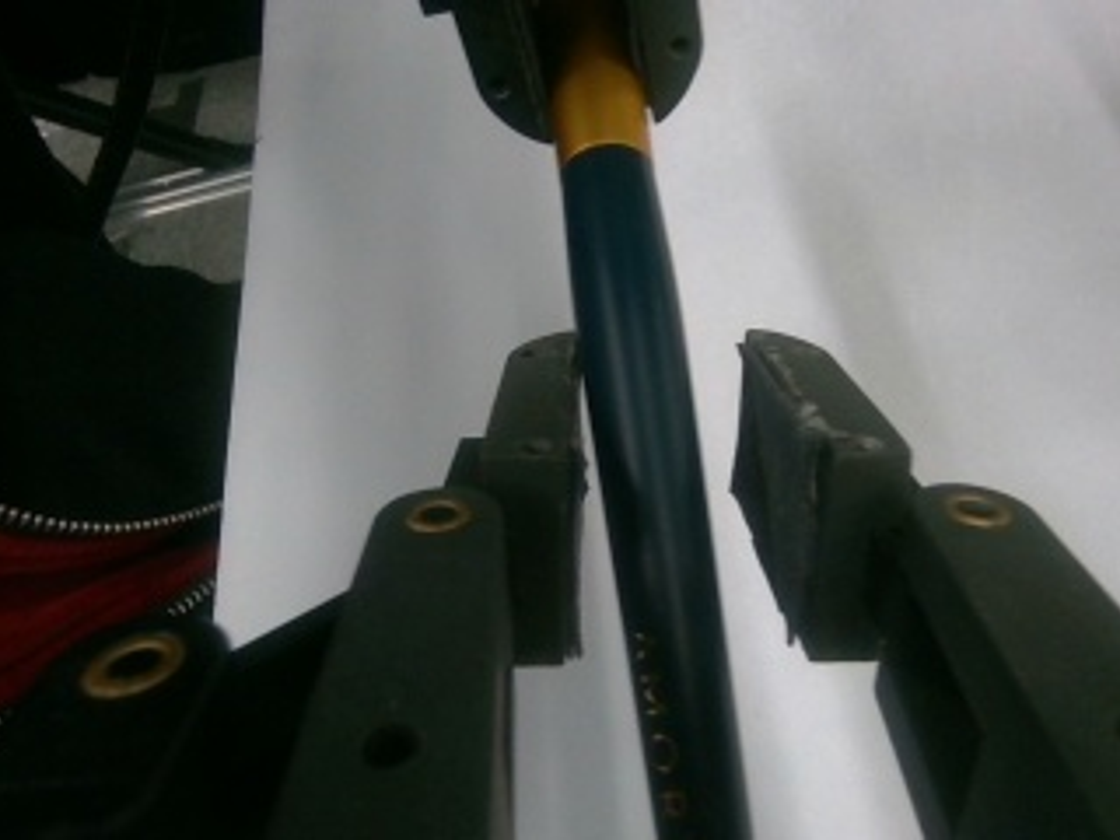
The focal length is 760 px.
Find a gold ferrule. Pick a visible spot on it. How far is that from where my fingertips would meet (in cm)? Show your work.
Where the fingertips would meet: pixel (668, 464), depth ~ 11.2 cm
Gold ferrule: pixel (600, 117), depth ~ 9.5 cm
Forward = object depth - fingertip depth = 9.5 - 11.2 = -1.7 cm
Right of the fingertips ~ -1.0 cm
Down from the fingertips ~ -4.4 cm
Distance = sqrt(forward**2 + right**2 + down**2) = sqrt((-1.7)**2 + (-1.0)**2 + (-4.4)**2) = 4.8 cm
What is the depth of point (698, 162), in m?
0.22
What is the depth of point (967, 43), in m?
0.22
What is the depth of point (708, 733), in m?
0.07
